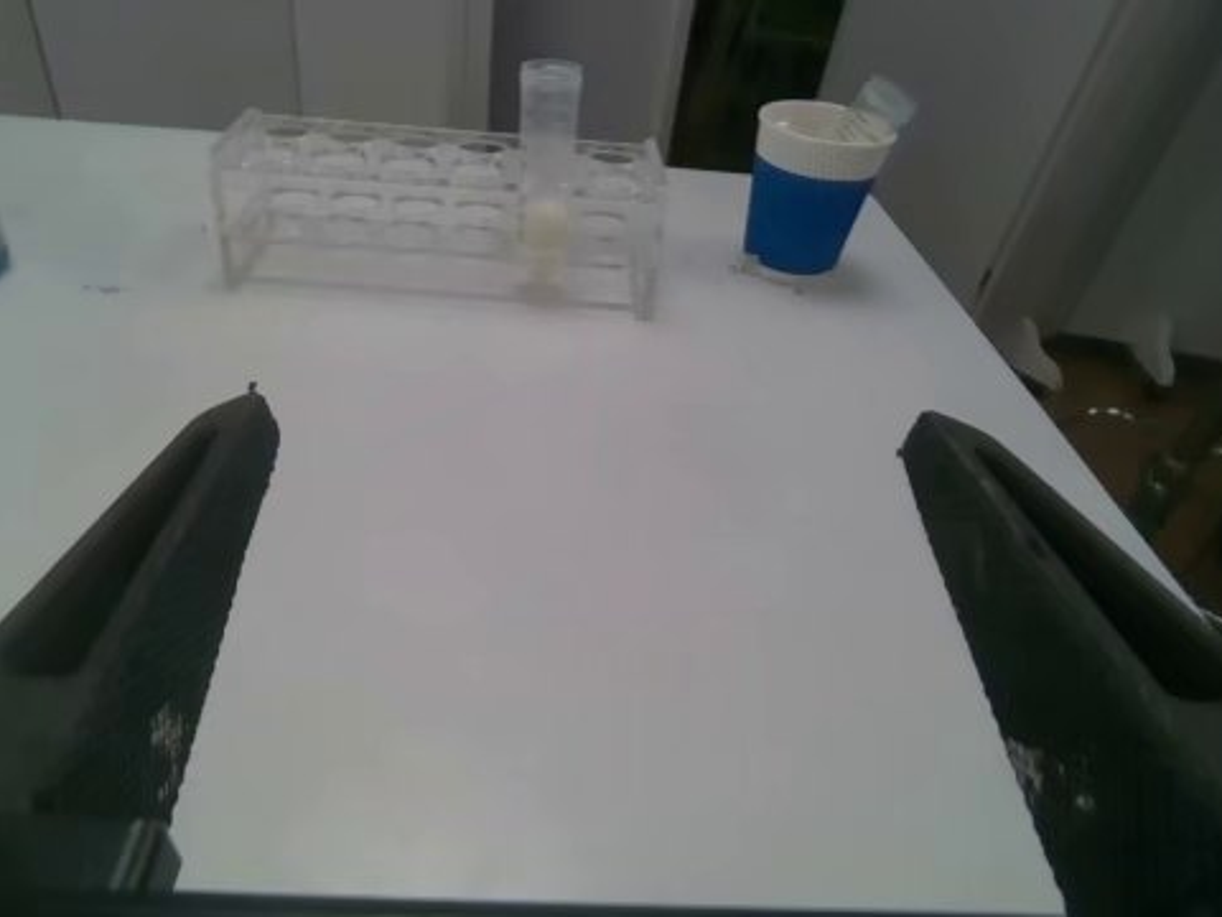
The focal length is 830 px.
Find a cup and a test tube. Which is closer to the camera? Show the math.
Cup: at (823, 143), depth ≈ 44.6 cm
Test tube: at (553, 77), depth ≈ 40.5 cm
Comparison: 40.5 < 44.6
Closer to the camera: test tube
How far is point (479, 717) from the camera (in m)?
0.26
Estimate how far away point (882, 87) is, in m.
0.47
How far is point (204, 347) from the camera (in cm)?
40.9
